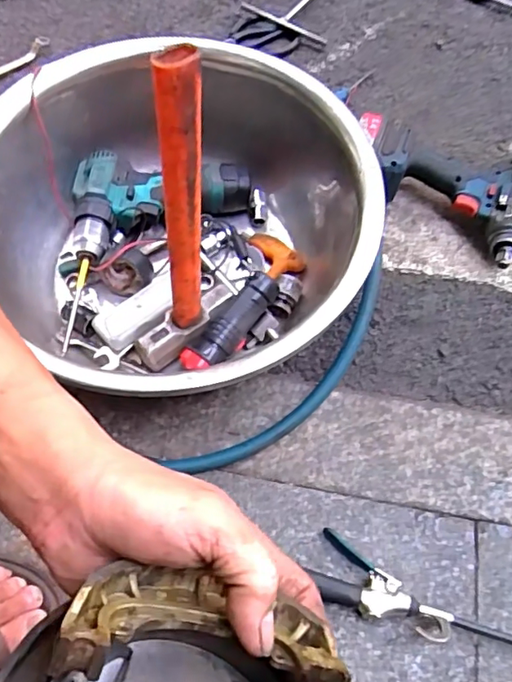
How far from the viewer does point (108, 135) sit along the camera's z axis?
66.0 cm

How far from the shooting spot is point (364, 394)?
0.604 m

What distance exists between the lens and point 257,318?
599mm

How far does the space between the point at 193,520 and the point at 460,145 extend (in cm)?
71.6

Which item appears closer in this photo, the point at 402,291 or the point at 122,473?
the point at 122,473

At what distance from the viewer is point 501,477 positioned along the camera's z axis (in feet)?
1.846

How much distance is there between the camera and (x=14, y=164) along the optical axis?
604 mm

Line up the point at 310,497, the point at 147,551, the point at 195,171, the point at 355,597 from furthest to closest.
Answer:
the point at 310,497, the point at 355,597, the point at 195,171, the point at 147,551

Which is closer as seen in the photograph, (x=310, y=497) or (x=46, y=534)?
(x=46, y=534)

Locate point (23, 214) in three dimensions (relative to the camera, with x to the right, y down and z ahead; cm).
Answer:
(-26.2, -14.1, 62.4)

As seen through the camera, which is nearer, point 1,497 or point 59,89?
point 1,497

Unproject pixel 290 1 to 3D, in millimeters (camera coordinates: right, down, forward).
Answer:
(54, -545, 930)

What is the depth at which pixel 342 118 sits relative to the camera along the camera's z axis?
57.7cm

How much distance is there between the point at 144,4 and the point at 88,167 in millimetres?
430

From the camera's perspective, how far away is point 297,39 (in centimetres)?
87.3

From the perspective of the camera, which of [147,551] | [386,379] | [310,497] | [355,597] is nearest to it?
[147,551]

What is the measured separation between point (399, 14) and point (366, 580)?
2.815 feet

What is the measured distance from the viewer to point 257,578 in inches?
8.68

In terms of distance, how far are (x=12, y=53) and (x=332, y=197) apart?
1.758ft

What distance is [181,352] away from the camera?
576mm

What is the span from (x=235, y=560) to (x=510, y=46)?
3.067 feet

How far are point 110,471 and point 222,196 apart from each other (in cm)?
49.0

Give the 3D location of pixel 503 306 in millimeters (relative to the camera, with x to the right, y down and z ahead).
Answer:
(284, -38, 655)
